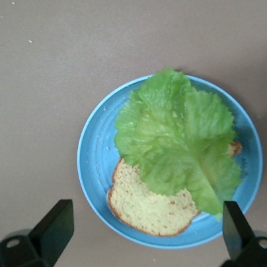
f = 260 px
So is the crinkly green lettuce leaf at <176, 139> left of the fingers, or right of them? Right
Align with the blue plate at <94, 172>: left or right? Left
What up/down adjustment of the end effector, in its own frame, centers it on the crinkly green lettuce leaf at <176, 139>? Up: 2.4 cm
How far forward must the end effector still travel before its fingertips draw even with the blue plate at <94, 172>? Around 12.6 cm
Along the approach vector, what's the offset from the TCP to the crinkly green lettuce leaf at <176, 139>? Around 9.2 cm
